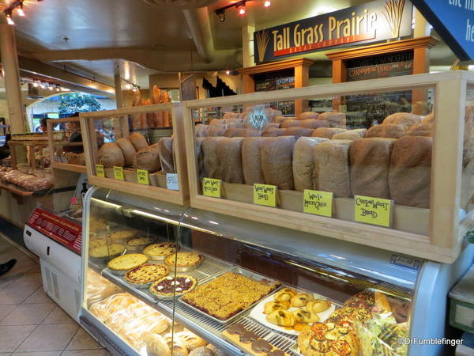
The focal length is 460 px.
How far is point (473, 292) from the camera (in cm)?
142.2
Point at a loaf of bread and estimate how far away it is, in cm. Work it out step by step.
Pixel: (411, 171)
Edge pixels: (409, 206), (412, 136)
Size in the image = sqrt((412 - 409)^2 + (206 - 136)^2) = 70 px
Actual size: about 20.9 cm
Depth = focal length * actual size / size in the image = 460 * 20.9 / 70 = 137.3 cm
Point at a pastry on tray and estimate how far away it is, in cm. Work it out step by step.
Pixel: (228, 294)
Edge pixels: (182, 301), (279, 285)
Size in the image = sqrt((279 - 182)^2 + (301 - 285)^2) = 98 px
Actual size: about 45.8 cm
Depth = focal length * actual size / size in the image = 460 * 45.8 / 98 = 215.0 cm
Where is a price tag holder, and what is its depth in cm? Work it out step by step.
Pixel: (373, 210)
Edge pixels: (354, 206), (391, 215)
Size in the image = sqrt((391 - 354)^2 + (215 - 206)^2) = 38 px
Actual size: about 11.9 cm
Depth = focal length * actual size / size in the image = 460 * 11.9 / 38 = 144.1 cm
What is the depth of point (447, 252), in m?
1.311
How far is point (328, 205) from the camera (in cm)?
149.3
